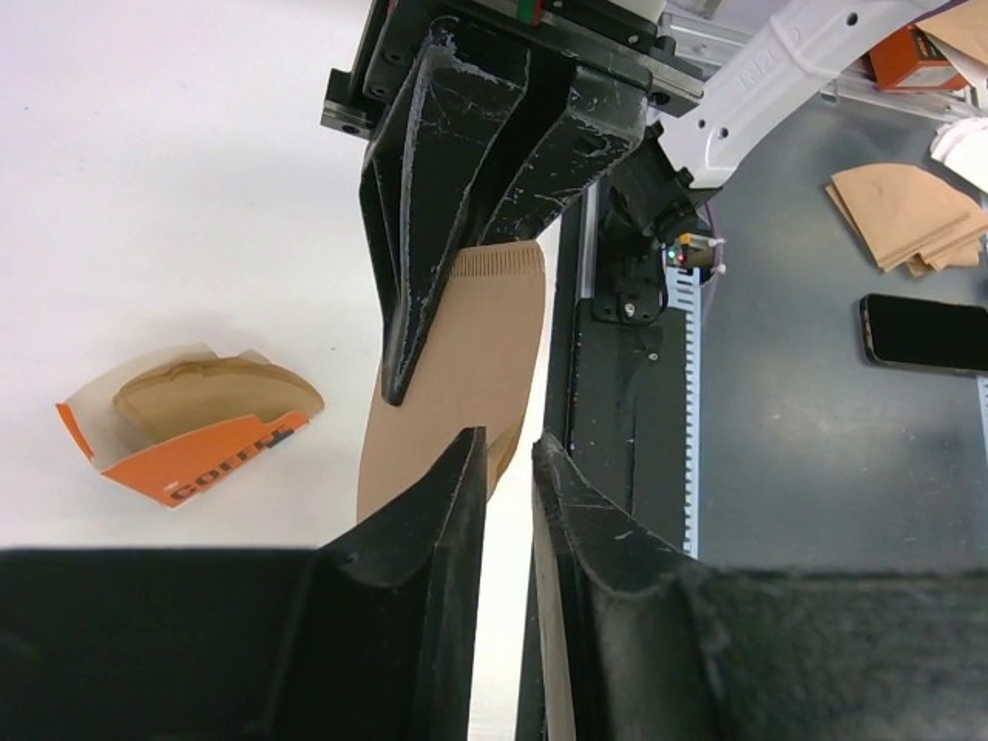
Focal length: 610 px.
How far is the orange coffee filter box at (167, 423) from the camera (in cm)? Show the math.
Physical size ≈ 14.6 cm
Edge pixels: (98, 468), (267, 360)
Apparent size = √((267 - 98)² + (468 - 360)²) = 201 px
Distance = focal length · physical size / apparent size = 610 · 14.6 / 201 = 44.3 cm
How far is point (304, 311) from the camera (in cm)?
55.0
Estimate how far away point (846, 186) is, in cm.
69.7
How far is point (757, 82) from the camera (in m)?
0.420
